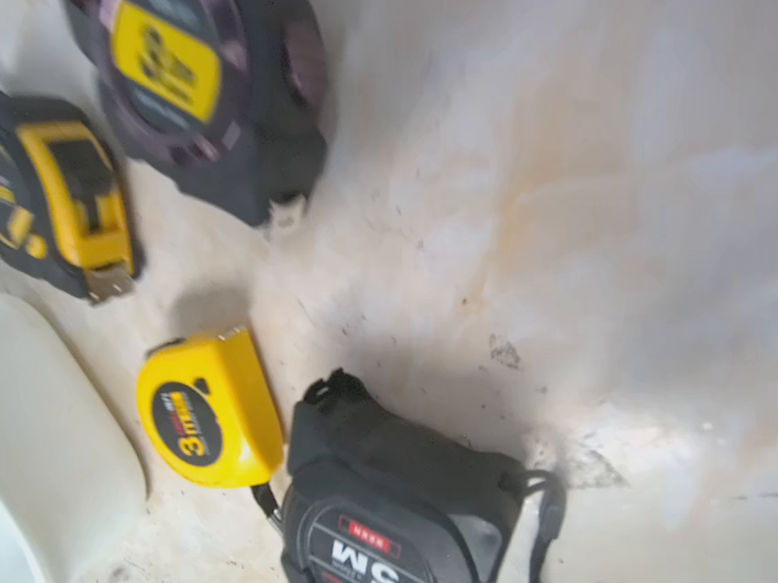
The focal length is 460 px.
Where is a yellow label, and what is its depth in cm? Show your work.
Position in the image: (161, 58)
Edges: (148, 90), (181, 30)
Size in the image = √((181 − 148)² + (90 − 30)²) = 68 px
True size ≈ 1.7 cm
Distance from the camera = focal length × true size / size in the image = 460 × 1.7 / 68 = 11.5 cm
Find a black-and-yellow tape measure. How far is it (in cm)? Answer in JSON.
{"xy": [37, 173], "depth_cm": 16.4}
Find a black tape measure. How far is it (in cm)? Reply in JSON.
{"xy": [193, 27], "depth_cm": 10.5}
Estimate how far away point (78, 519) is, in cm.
21.7
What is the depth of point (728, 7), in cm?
8.6
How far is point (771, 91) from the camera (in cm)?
8.8
